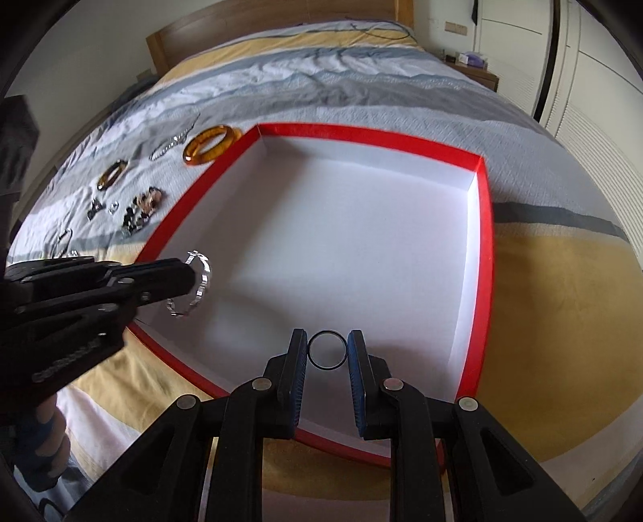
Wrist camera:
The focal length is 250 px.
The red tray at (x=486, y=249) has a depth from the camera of 11.2 cm.
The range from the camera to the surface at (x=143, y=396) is 11.7 cm.
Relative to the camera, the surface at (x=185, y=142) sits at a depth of 28.8 cm.
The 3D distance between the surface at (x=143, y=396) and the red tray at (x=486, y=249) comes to 22.9 cm.
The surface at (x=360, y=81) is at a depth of 33.8 cm.
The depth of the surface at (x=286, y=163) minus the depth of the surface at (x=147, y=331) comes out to 8.2 cm.
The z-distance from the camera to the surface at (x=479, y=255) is 12.2 cm.
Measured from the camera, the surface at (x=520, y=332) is 11.2 cm away.
